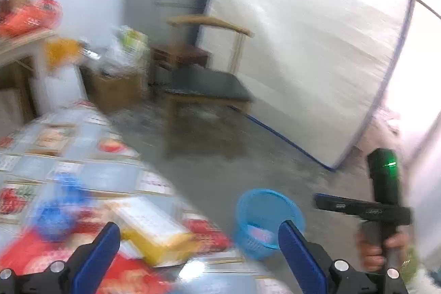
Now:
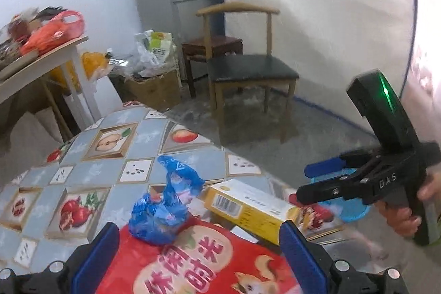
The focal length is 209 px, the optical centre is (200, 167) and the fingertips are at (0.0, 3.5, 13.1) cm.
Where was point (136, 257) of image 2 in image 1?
[29, 250]
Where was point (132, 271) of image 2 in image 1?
[23, 261]
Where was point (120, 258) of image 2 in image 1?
[18, 249]
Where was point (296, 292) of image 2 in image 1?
out of view
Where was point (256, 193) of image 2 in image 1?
[155, 213]
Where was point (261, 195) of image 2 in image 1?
[159, 216]
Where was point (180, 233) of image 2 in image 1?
[70, 237]
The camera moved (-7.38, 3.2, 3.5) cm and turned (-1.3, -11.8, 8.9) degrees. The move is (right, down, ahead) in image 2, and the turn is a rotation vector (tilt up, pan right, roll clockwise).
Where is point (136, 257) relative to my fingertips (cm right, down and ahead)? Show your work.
Same point in image 1: (29, 250)
Lens distortion: too large to triangulate
Estimated depth ≈ 17.2 cm
Right of the camera ≈ -5.8 cm
Down from the camera ≈ 8.2 cm
From the fingertips = (right, down, depth) − fingertips = (-5.8, 8.2, 17.2) − (0.0, 3.5, 13.1) = (-5.8, 4.7, 4.1) cm
Between the fingers? no
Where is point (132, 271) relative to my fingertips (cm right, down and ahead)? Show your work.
Same point in image 1: (23, 261)
Lens distortion: too large to triangulate
Estimated depth ≈ 16.2 cm
Right of the camera ≈ -6.0 cm
Down from the camera ≈ 9.2 cm
From the fingertips = (right, down, depth) − fingertips = (-6.0, 9.2, 16.2) − (0.0, 3.5, 13.1) = (-6.0, 5.7, 3.1) cm
Between the fingers? no
